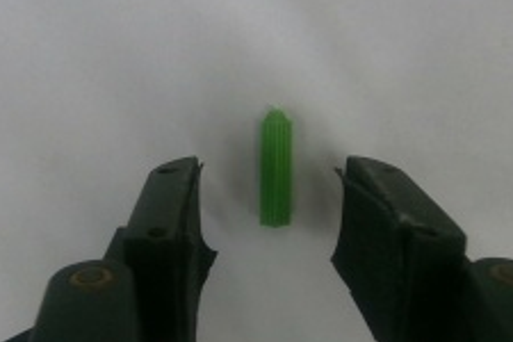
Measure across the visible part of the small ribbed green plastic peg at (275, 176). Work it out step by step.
True span ~ 2.6 cm
Endpoints: (275, 108), (275, 226)
Apparent span = 226 - 108 = 118 px
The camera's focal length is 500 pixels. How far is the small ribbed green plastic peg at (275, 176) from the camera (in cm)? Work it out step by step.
Distance = focal length * true span / apparent span = 500 * 2.6 / 118 = 11.0 cm
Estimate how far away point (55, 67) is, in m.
0.11
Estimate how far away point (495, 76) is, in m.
0.10
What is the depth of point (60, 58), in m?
0.11
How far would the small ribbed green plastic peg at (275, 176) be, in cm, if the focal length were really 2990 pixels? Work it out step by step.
Distance = focal length * true span / apparent span = 2990 * 2.6 / 118 = 65.9 cm
